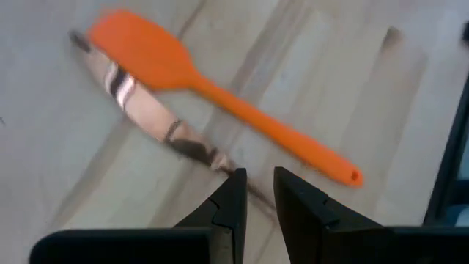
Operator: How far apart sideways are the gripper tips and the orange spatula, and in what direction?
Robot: left 0.067 m
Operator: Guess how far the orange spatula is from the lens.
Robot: 0.152 m
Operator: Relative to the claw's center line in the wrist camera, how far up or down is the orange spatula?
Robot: up 0.053 m
